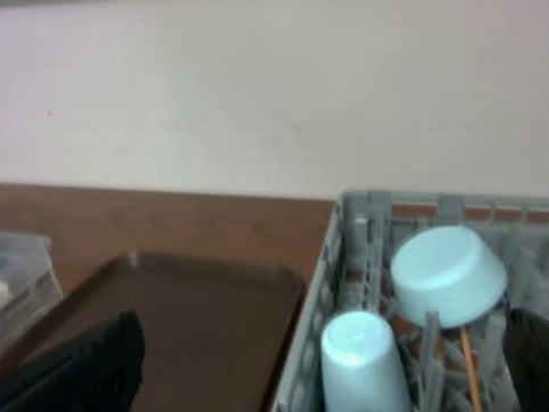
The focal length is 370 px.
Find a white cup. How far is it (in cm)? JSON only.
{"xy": [363, 378], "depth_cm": 27.0}
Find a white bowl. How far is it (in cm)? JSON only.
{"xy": [447, 270], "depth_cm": 34.5}
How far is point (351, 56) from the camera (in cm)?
58.0
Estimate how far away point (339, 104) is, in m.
0.620
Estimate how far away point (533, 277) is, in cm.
44.7
